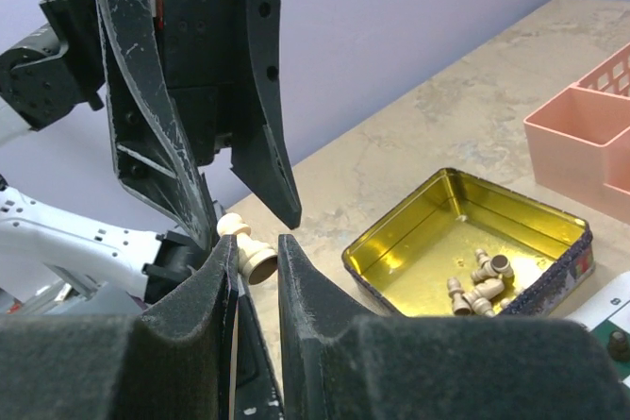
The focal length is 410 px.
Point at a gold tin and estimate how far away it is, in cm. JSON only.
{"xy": [462, 214], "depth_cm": 48.2}
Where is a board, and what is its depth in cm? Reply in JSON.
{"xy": [606, 310], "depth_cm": 33.8}
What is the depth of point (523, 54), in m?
0.640
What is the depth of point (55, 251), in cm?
44.8
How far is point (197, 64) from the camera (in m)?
0.219
